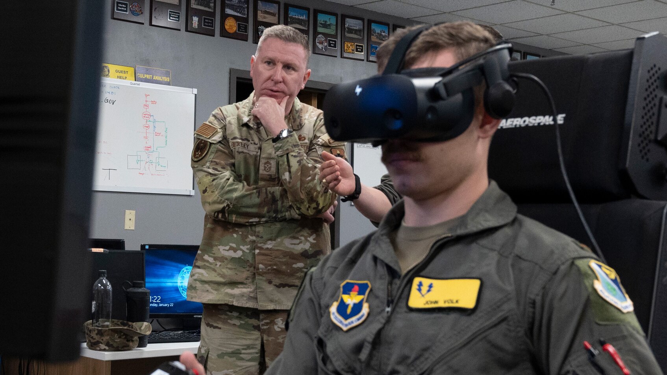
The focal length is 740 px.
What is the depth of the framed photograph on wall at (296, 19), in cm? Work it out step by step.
Endpoints: (306, 7), (306, 35)
Real size ≈ 19.9 cm
Size in pixels = 35 - 7 = 28 px
Depth = focal length * real size / size in pixels = 740 * 19.9 / 28 = 525.9 cm
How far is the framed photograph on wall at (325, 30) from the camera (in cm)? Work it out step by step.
Endpoints: (325, 11), (325, 55)
Real size ≈ 31.6 cm
Size in pixels = 55 - 11 = 44 px
Depth = focal length * real size / size in pixels = 740 * 31.6 / 44 = 531.5 cm
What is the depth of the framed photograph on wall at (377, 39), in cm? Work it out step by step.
Endpoints: (375, 20), (374, 61)
Real size ≈ 31.4 cm
Size in pixels = sqrt((375 - 374)^2 + (61 - 20)^2) = 41 px
Depth = focal length * real size / size in pixels = 740 * 31.4 / 41 = 566.7 cm
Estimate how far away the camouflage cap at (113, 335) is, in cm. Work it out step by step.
Endpoints: (84, 331), (151, 331)
Real size ≈ 23.2 cm
Size in pixels = 151 - 84 = 67 px
Depth = focal length * real size / size in pixels = 740 * 23.2 / 67 = 256.2 cm
